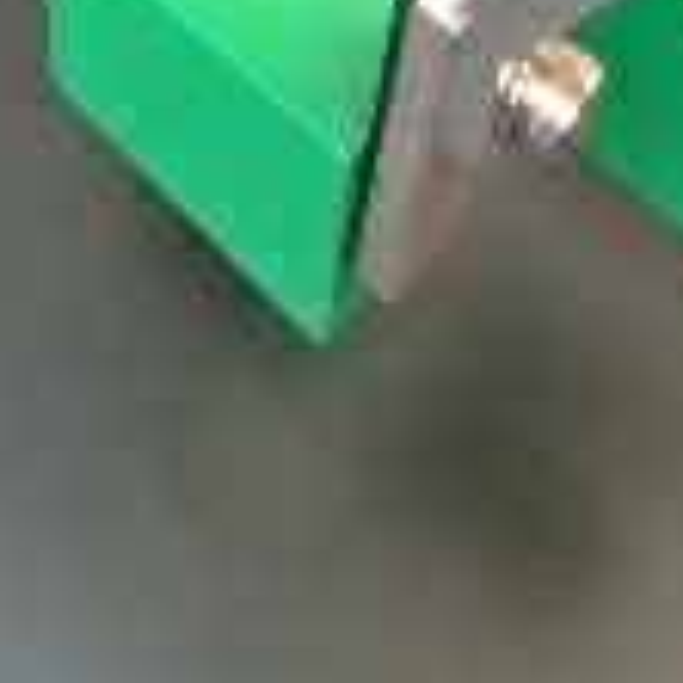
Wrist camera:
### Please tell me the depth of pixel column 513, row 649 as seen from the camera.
179 mm.

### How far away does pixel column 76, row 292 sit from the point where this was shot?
199 mm.

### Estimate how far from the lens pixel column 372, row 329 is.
206 mm.

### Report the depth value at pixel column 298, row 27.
142 mm.

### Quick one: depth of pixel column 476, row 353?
207 mm.

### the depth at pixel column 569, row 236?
225 mm.

